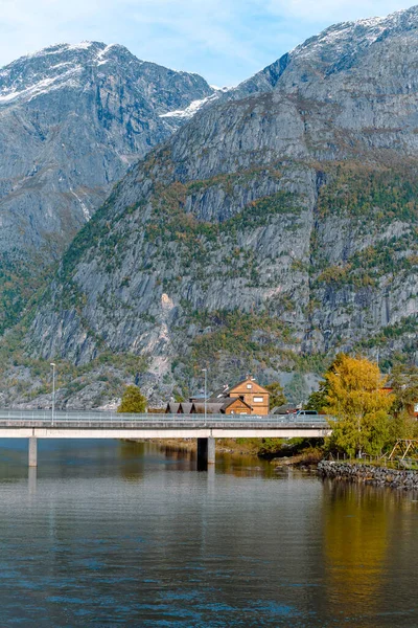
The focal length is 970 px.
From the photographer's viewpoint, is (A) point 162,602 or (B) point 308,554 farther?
(B) point 308,554

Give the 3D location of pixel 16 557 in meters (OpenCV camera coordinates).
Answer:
(-14.49, 18.26, 72.62)

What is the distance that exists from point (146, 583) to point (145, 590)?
6.47 feet

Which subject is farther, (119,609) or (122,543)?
(122,543)

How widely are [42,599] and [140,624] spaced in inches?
317

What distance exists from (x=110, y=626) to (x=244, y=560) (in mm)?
19322

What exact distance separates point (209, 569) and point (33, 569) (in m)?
12.5

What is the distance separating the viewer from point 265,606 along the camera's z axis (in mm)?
60000

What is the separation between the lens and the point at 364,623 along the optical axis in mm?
56844

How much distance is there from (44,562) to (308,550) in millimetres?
21151

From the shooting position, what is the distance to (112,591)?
62.5 m

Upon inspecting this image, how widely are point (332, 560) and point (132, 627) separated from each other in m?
22.9

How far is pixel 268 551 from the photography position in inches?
3024

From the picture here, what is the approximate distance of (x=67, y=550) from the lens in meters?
75.6

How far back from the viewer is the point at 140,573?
67.9 m

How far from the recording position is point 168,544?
7869 centimetres

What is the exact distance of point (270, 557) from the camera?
74312 millimetres

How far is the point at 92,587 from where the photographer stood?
209 feet

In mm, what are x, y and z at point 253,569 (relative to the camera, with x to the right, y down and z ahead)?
(3194, 18375, 69500)

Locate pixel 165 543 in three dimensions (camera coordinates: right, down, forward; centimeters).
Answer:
(-355, 1878, 7912)

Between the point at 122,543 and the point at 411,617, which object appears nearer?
the point at 411,617
